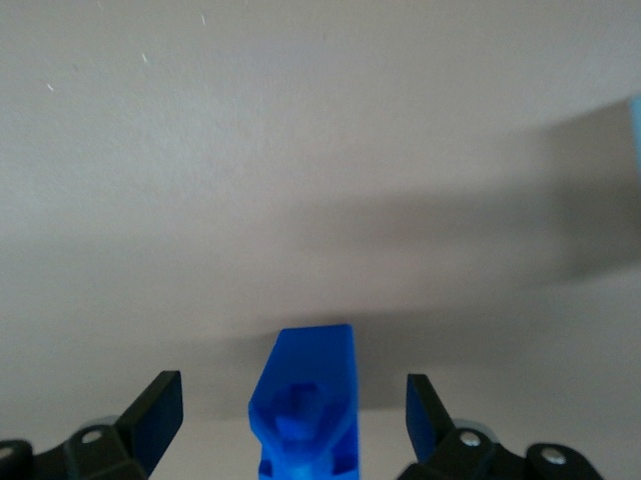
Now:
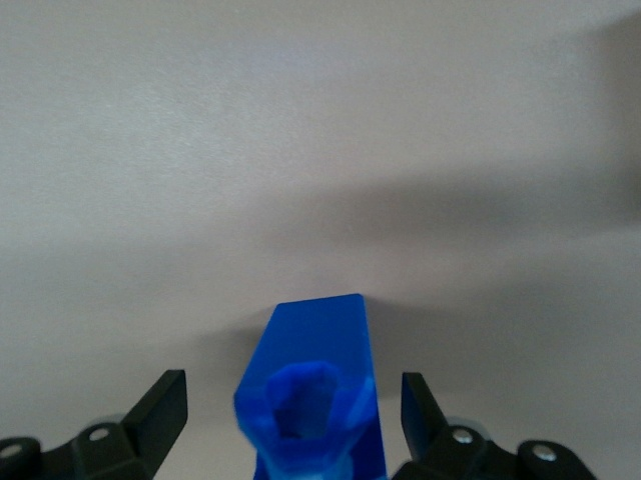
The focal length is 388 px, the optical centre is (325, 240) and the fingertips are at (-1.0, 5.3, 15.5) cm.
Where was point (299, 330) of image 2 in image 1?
[301, 351]
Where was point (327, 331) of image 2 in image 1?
[322, 354]
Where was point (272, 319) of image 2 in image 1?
[278, 342]
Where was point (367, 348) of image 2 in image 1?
[351, 370]
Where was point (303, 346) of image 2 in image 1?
[304, 365]
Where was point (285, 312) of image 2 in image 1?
[288, 338]
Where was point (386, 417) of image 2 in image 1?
[367, 424]
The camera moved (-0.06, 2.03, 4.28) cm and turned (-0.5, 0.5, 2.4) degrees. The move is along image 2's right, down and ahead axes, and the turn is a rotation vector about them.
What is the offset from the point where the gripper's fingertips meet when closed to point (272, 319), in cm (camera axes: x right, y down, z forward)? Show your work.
Same point in image 1: (278, 342)
Lens distortion: small
With the camera's turn undone = (278, 342) rotated by (0.5, -0.5, -2.4) degrees = (279, 340)
Parallax in y = 340 - 319 = 21 px
Pixels from centre = 340 - 240 = 100 px
Depth = (focal length * move down - pixels from centre * move ahead) / parallax = (388 * 2.03 - 100 * 4.28) / 21 = (787.64 - 428) / 21 = 359.64 / 21 = 17.1 cm
Right of the camera = (x - centre x) * depth / focal length = (272 - 325) * 17.1 / 388 = -2.3 cm
Down from the camera = (y - centre y) * depth / focal length = (319 - 240) * 17.1 / 388 = 3.5 cm
Offset = (right, down, depth) - fingertips = (-2.3, 3.5, 17.1) - (-1.0, 5.3, 15.5) = (-1.3, -1.8, 1.6) cm
Between the fingers? no
